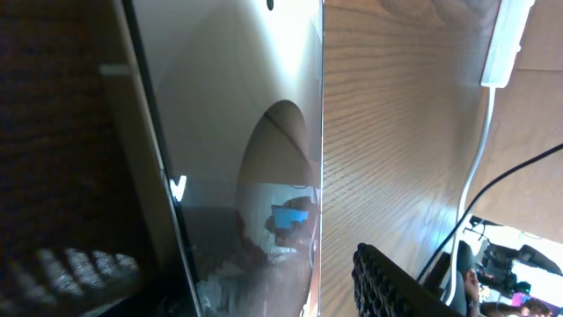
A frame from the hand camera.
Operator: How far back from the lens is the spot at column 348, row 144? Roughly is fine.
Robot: 15 centimeters.
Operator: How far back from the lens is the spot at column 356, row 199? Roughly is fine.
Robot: 18 centimeters.
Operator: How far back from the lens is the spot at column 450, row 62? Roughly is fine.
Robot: 25 centimeters.
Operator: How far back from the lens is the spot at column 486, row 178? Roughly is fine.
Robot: 79 centimeters.
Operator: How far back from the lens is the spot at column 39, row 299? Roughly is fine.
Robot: 6 centimeters.
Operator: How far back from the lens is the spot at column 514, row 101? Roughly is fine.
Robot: 70 centimeters.
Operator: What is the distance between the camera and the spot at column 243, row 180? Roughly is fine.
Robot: 9 centimeters.
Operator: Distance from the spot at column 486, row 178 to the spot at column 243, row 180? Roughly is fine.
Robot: 91 centimeters.
